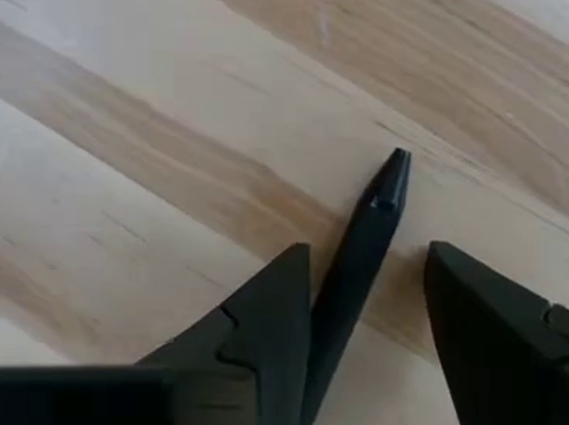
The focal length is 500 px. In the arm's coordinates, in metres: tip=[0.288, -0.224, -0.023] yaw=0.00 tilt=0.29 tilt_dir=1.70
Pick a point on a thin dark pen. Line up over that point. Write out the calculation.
Thin dark pen: at (380, 209)
Going straight down, the gripper lands at: (375, 264)
Gap right in the picture: about 0.000 m
Gap up in the picture: about 0.014 m
Picture right, in the arm's axes = (cos(yaw), sin(yaw)) = (cos(0.00), sin(0.00)) = (1.000, 0.000)
Picture up, in the arm's axes = (-sin(yaw), cos(yaw)) = (0.000, 1.000)
Move = gap right * picture right + gap up * picture up = 0.000 * (1.000, 0.000) + 0.014 * (0.000, 1.000) = (0.000, 0.014) m
Target = tip + move = (0.288, -0.224) + (0.000, 0.014) = (0.288, -0.210) m
Distance to move = sqrt(0.000^2 + 0.014^2) = 0.014 m
Lined up to begin with (within 0.02 m)? 0.014 < 0.02, so yes
